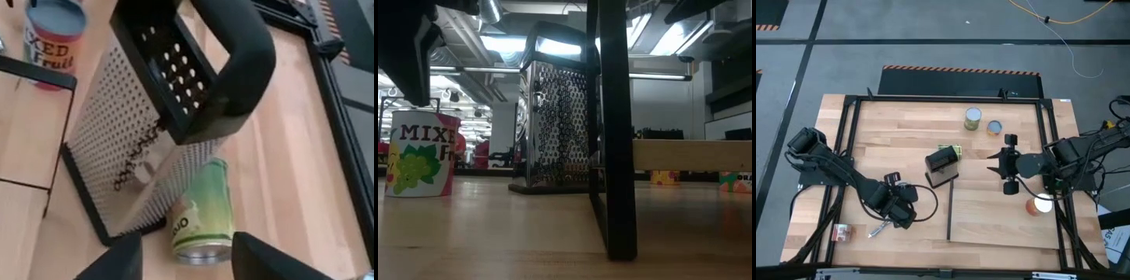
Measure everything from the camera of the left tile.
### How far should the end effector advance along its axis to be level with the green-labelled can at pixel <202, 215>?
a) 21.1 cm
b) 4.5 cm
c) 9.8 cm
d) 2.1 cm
a) 21.1 cm

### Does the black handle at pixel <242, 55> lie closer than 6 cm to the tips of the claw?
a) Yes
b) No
b) No

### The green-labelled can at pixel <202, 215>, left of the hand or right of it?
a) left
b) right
b) right

